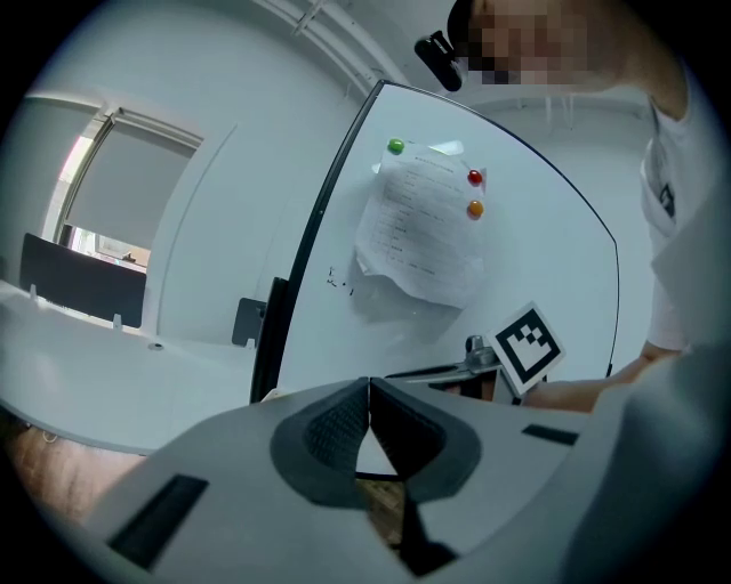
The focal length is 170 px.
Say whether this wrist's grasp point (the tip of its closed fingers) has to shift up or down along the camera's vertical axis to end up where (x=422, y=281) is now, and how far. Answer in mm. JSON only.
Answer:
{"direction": "up", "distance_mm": 68}

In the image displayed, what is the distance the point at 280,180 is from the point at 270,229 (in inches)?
11.63

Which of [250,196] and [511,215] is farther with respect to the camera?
[250,196]

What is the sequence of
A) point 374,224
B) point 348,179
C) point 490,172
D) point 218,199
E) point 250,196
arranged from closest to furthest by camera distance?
point 374,224 < point 348,179 < point 490,172 < point 218,199 < point 250,196

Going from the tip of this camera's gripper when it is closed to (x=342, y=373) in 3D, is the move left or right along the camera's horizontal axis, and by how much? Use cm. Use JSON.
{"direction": "left", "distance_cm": 4.5}

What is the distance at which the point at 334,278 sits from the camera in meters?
0.25

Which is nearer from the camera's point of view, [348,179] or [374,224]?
[374,224]

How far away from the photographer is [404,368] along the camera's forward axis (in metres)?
0.25

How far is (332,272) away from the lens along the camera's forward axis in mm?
248

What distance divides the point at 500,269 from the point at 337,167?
0.34 metres

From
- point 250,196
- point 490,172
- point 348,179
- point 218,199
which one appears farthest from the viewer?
point 250,196

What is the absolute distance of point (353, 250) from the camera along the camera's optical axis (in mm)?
251

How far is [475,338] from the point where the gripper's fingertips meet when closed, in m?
0.15

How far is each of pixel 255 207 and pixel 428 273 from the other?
3.114ft

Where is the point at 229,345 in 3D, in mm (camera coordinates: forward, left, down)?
(731, 710, 276)

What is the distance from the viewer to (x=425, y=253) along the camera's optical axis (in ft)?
0.79

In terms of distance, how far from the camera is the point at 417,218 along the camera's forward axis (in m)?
0.25

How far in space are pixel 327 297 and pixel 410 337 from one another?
0.14 m

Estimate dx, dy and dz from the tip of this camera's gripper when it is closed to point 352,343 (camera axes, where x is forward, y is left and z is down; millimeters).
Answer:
(136, 29, 23)

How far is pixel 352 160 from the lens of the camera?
258 millimetres

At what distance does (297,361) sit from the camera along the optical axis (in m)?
0.24

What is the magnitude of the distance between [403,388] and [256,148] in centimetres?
119.2

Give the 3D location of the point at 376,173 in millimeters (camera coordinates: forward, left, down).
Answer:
(258, -16, -199)

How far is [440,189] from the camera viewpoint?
26.5 cm

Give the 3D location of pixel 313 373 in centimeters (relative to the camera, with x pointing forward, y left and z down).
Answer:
(24.0, 8.0, 12.4)

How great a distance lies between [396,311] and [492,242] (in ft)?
0.73

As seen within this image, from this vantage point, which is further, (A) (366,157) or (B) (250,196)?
(B) (250,196)
